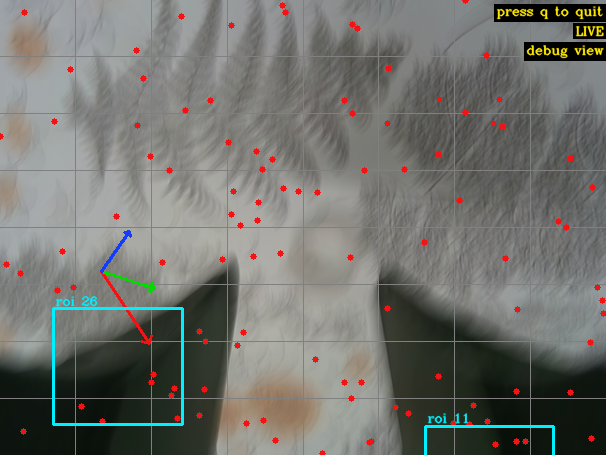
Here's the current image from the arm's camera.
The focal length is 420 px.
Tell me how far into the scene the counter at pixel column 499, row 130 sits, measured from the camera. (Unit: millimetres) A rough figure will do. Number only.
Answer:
165
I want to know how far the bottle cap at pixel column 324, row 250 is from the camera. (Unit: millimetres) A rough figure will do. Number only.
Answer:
196
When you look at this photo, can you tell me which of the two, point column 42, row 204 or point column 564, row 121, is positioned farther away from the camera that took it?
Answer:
point column 42, row 204
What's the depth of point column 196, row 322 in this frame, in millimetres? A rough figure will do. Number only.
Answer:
97
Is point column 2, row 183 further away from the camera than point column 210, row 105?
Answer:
yes
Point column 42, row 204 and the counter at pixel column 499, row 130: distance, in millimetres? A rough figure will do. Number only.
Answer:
226
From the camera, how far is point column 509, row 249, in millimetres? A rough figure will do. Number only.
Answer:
179
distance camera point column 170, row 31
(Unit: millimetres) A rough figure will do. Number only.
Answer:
179
